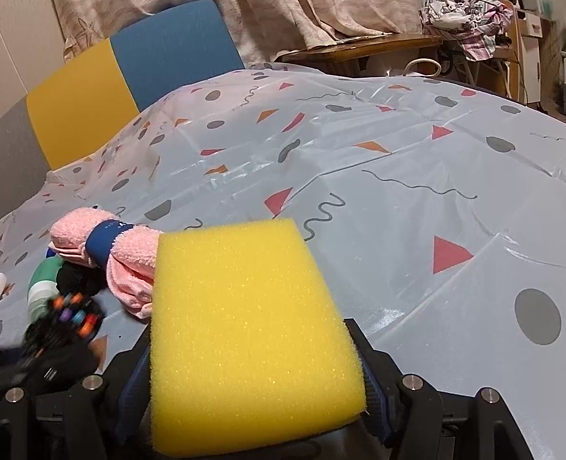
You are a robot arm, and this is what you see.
[request] Nearer to camera: the spot at pixel 249,291, or the spot at pixel 448,114?
[reply] The spot at pixel 249,291
[request] Nearer to camera: the spot at pixel 230,102, or the spot at pixel 441,340?
[reply] The spot at pixel 441,340
[request] camera to the spot at pixel 246,181 distance pls
I need it in millimeters.
[reply] 262mm
[request] Camera distance of the spot at pixel 22,295 (millimeters)?
[reply] 222mm
